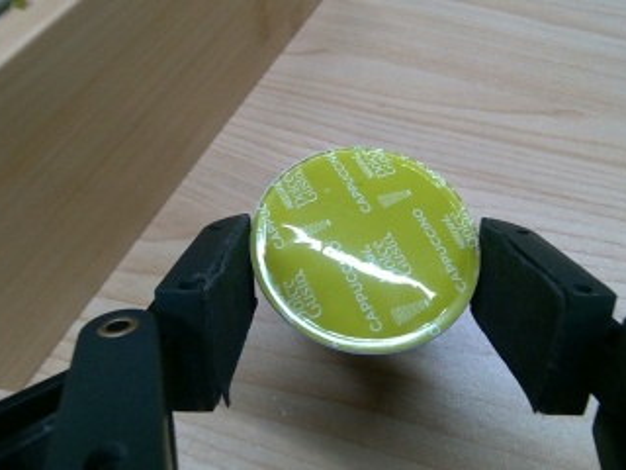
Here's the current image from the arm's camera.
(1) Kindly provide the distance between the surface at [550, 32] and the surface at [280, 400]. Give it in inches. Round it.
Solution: 8in
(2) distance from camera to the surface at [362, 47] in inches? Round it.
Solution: 8in
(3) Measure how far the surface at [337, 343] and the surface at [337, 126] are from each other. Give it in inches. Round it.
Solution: 5in
